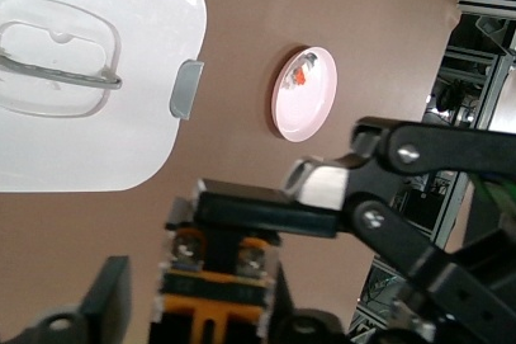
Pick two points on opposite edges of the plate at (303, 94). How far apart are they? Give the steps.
Actual span ≈ 18.4 cm
Edge pixels: (293, 141), (314, 47)
Apparent span = sqrt((314 - 293)^2 + (141 - 47)^2) = 96 px
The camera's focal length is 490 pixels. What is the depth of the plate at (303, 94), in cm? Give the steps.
Distance = focal length * actual span / apparent span = 490 * 18.4 / 96 = 93.9 cm
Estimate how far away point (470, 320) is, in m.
0.122
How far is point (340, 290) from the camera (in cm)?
133.2
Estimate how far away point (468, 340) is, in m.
0.122
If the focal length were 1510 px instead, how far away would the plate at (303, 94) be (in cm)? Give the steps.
Distance = focal length * actual span / apparent span = 1510 * 18.4 / 96 = 289.4 cm
